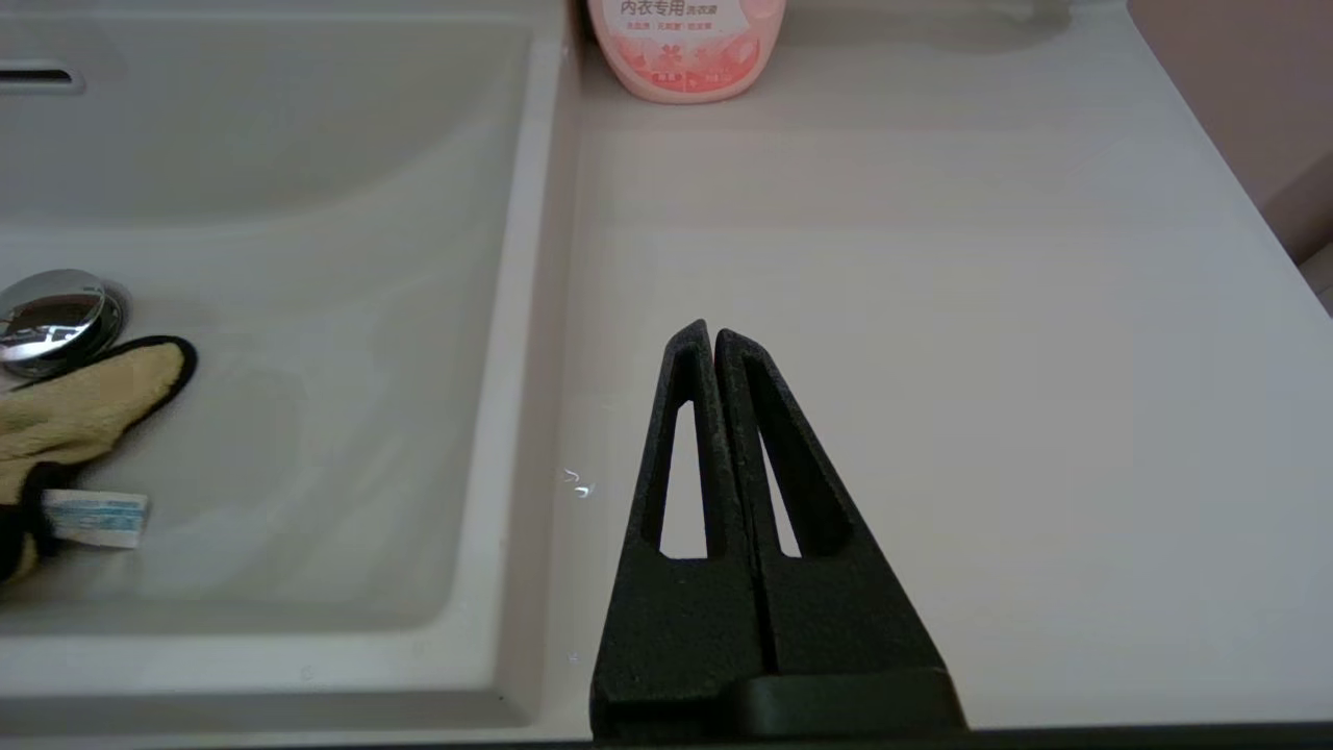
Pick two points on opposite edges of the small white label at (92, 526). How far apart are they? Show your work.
True size ~ 2.7 cm
Opposite edges: (91, 546), (96, 491)
Size in pixels = sqrt((96 - 91)**2 + (546 - 491)**2) = 55 px
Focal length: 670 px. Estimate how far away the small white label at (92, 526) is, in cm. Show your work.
Distance from the camera = focal length * true size / size in pixels = 670 * 2.7 / 55 = 32.9 cm
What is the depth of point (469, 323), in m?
0.328
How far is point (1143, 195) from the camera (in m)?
0.363
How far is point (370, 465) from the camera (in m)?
0.317
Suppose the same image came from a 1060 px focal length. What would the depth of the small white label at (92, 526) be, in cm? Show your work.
Distance from the camera = focal length * true size / size in pixels = 1060 * 2.7 / 55 = 52.0 cm
